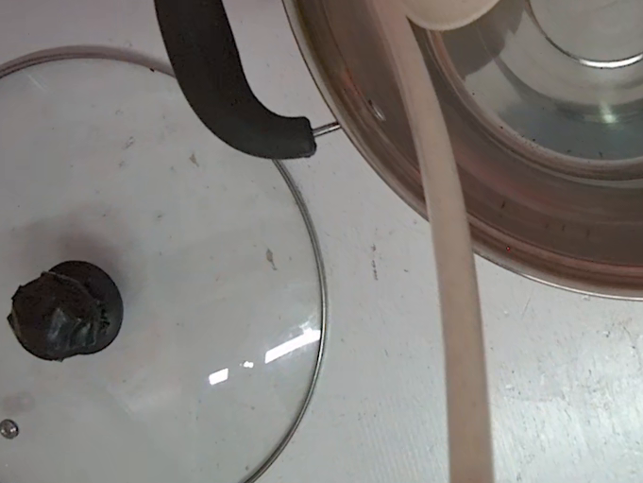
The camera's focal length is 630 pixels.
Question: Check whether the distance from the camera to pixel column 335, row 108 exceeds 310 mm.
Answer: no

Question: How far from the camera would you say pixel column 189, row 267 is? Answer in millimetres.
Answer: Close to 375 mm.

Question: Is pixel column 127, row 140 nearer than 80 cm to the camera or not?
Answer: yes

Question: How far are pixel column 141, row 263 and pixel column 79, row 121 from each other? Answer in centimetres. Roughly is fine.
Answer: About 8 cm.

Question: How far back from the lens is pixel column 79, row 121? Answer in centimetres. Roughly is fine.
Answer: It's about 38 cm away.

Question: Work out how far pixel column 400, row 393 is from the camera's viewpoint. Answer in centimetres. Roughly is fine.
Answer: Maybe 35 cm.

